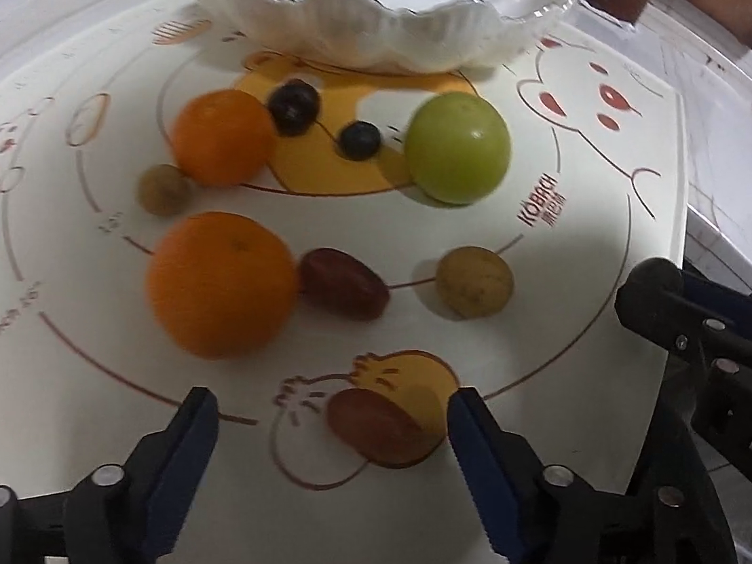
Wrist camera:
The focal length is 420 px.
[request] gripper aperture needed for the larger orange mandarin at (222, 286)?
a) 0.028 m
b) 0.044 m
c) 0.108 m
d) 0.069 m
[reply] b)
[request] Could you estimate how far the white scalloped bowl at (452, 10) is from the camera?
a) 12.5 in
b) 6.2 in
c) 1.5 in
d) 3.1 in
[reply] b)
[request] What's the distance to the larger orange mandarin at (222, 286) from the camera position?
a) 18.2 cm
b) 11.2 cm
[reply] b)
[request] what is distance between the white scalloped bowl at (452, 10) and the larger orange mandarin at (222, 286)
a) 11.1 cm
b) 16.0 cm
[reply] b)
